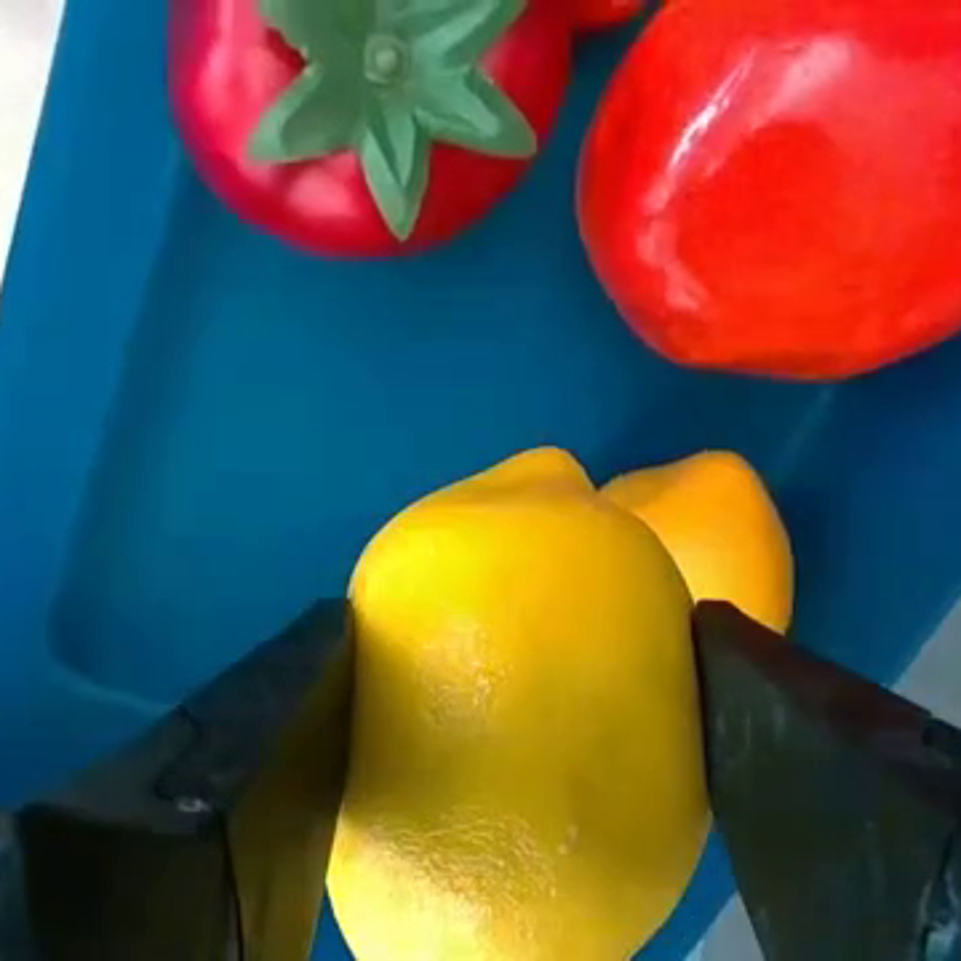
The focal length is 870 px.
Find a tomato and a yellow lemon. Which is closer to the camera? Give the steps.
Tomato: pixel (820, 156), depth ≈ 14.2 cm
Yellow lemon: pixel (703, 497), depth ≈ 18.9 cm
Compare the depths: 14.2 < 18.9
Closer to the camera: tomato
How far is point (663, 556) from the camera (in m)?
0.099
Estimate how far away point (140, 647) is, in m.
0.251
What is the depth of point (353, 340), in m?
0.214
